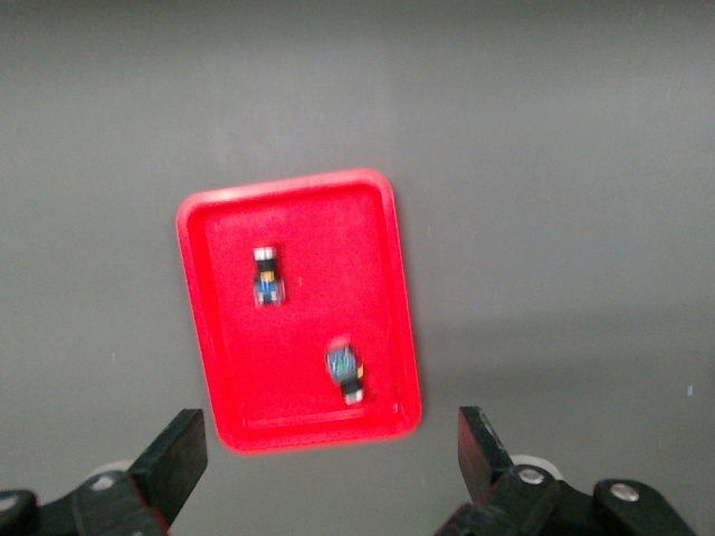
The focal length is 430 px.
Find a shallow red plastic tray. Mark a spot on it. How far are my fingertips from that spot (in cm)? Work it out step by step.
Where the fingertips would meet: at (333, 436), depth ≈ 16.4 cm
Shallow red plastic tray: at (329, 223), depth ≈ 54.2 cm
Ahead = object depth - fingertip depth = 54.2 - 16.4 = 37.8 cm
Right of the fingertips ≈ -3.0 cm
Down from the fingertips ≈ -12.3 cm
Distance = √(ahead² + right² + down²) = √(37.8² + (-3.0)² + (-12.3)²) = 39.9 cm
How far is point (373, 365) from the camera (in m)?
0.565
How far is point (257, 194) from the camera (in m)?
0.522
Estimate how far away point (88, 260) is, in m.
0.563
